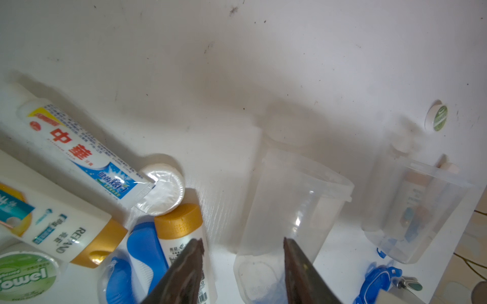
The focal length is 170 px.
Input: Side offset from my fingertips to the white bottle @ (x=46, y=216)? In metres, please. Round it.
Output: Maybe 0.14 metres to the left.
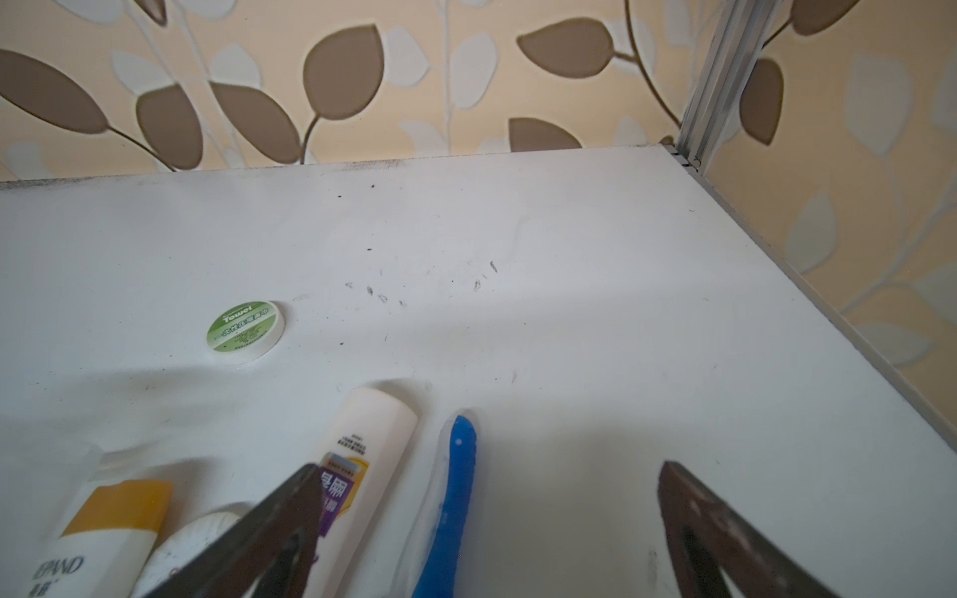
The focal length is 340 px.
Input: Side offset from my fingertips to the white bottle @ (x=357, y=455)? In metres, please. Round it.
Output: Maybe 0.07 metres to the left.
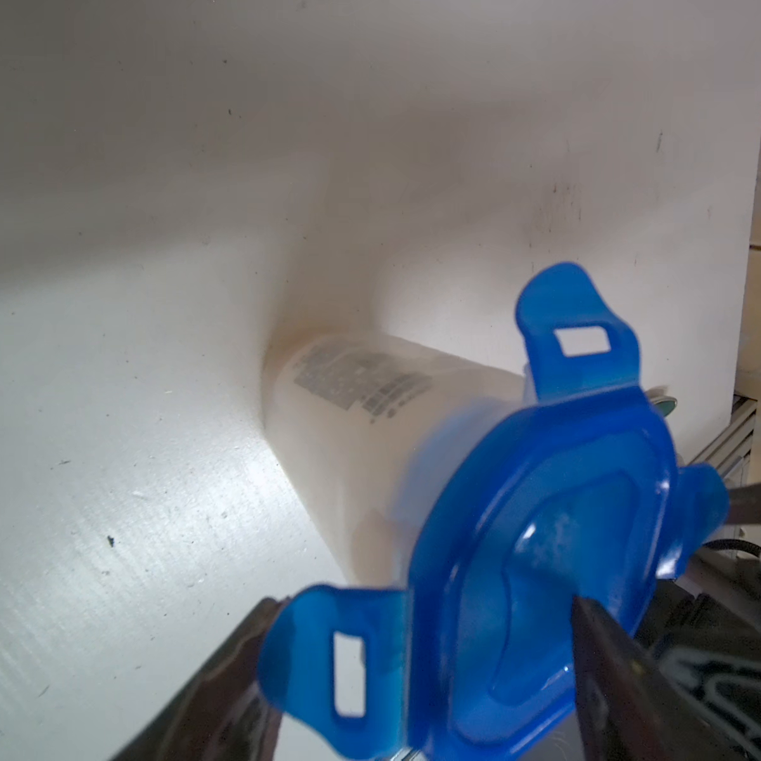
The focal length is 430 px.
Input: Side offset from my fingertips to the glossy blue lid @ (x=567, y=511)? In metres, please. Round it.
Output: Maybe 0.03 metres to the right.
